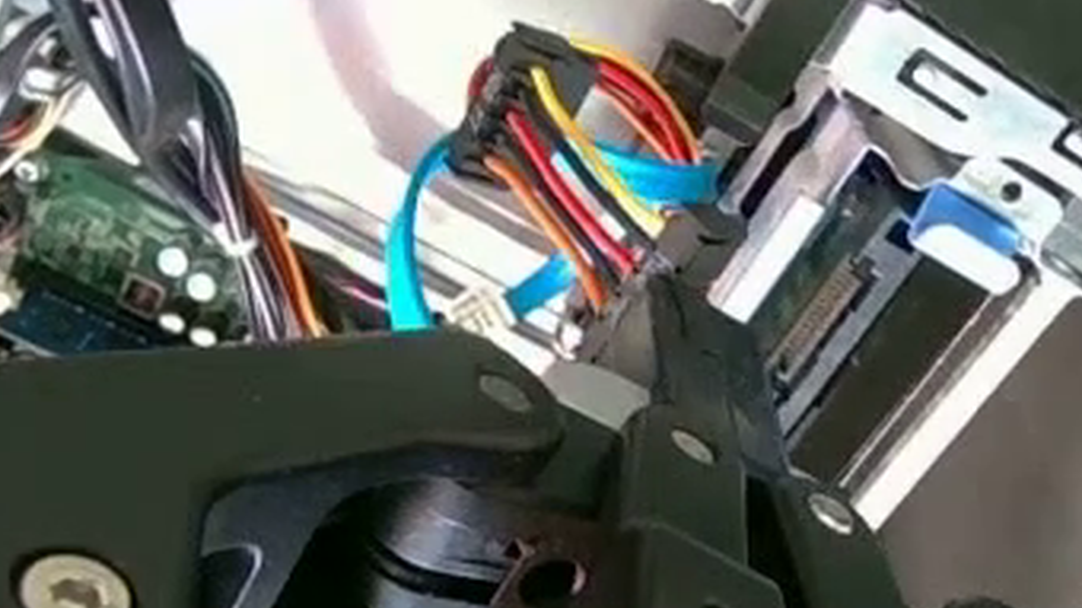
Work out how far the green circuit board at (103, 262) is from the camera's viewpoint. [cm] Looks like 34.6 cm.
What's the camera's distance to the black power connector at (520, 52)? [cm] Roughly 18.3 cm from the viewpoint.
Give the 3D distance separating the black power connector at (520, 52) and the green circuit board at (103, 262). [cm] Around 20.5 cm, point to point.
